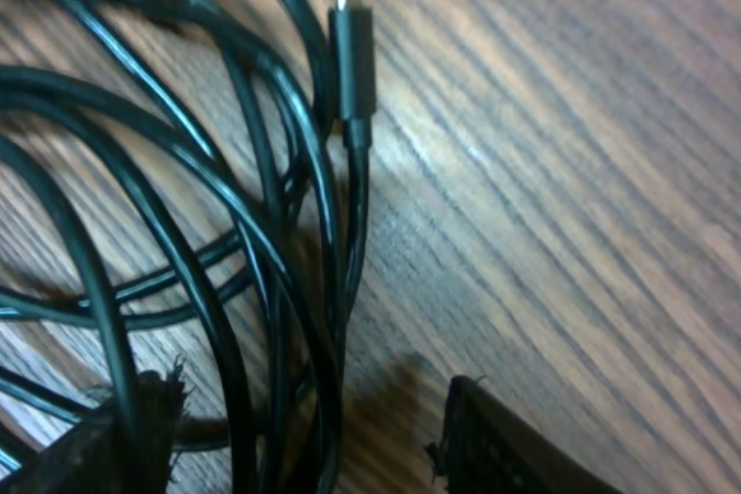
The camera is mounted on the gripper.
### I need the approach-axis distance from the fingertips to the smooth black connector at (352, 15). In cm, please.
4.6cm

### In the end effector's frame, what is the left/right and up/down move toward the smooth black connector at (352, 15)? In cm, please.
0.8cm to the right / 6.7cm up

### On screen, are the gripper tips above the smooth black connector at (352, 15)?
no

